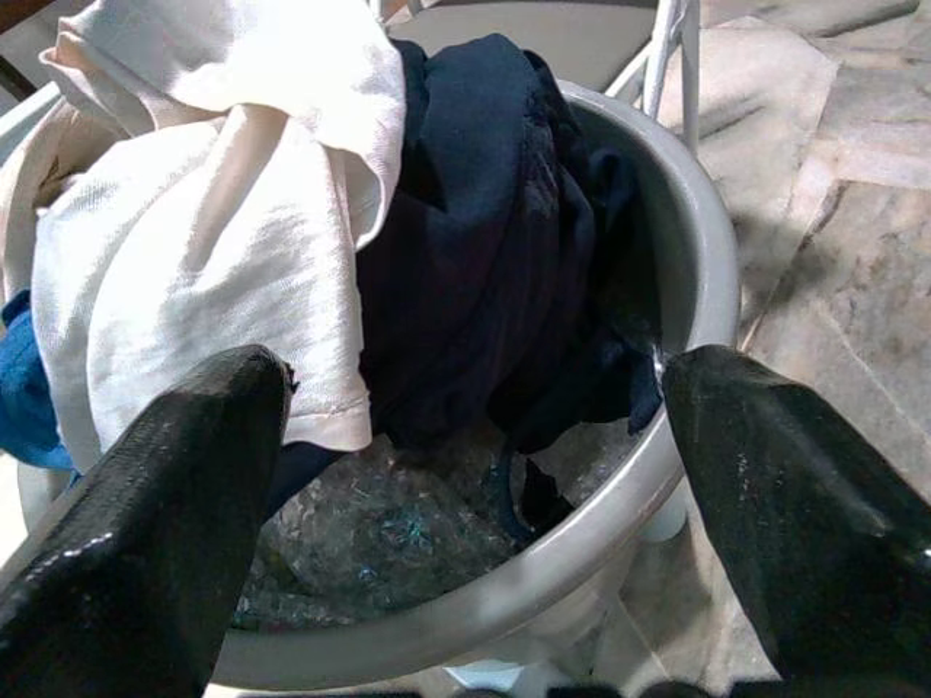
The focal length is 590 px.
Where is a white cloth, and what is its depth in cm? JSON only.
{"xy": [211, 233], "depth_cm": 13.2}
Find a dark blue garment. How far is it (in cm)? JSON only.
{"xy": [31, 439], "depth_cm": 18.5}
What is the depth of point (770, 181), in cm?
98.1
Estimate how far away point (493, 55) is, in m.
0.22
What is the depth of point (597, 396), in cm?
23.2
